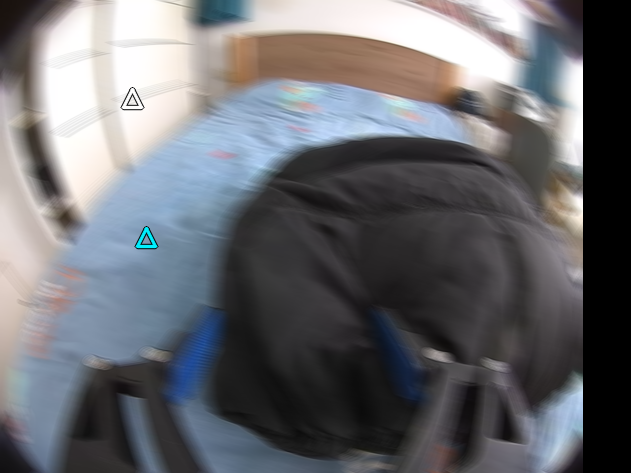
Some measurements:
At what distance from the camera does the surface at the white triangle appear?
Its depth is about 0.64 metres.
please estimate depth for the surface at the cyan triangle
The camera is 0.29 metres from the surface at the cyan triangle.
